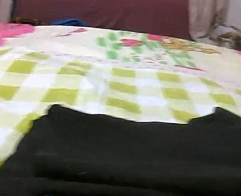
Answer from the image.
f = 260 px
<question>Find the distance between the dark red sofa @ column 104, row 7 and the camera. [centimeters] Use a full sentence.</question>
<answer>Relative to the camera, the dark red sofa @ column 104, row 7 sits at a depth of 222.3 cm.</answer>
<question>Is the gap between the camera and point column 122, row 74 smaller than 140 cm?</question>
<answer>Yes</answer>
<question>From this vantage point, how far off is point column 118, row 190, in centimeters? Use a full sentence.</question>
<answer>From the viewpoint of this photo, point column 118, row 190 is 15.8 cm away.</answer>
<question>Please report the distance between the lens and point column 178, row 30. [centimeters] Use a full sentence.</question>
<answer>In this image, the depth of point column 178, row 30 is roughly 226.5 cm.</answer>
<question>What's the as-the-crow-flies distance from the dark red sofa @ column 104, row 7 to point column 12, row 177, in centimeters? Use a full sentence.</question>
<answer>From the dark red sofa @ column 104, row 7 to point column 12, row 177 it is 223.5 cm.</answer>
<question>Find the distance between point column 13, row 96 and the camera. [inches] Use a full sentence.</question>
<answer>The camera is separated from point column 13, row 96 by 16.4 in.</answer>
